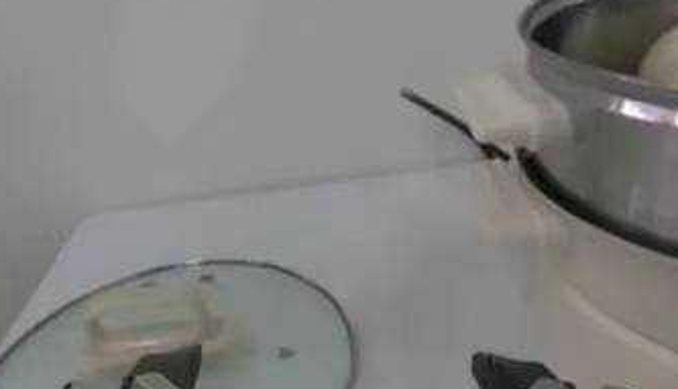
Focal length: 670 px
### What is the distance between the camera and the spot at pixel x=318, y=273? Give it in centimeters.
58.2 centimeters

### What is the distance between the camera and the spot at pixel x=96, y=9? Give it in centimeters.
62.8 centimeters

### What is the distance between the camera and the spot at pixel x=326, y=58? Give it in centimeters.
66.6 centimeters

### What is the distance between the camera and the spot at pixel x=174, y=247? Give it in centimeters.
64.7 centimeters

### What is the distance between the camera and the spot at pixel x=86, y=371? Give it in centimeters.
47.8 centimeters

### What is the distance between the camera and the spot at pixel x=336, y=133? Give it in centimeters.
70.4 centimeters

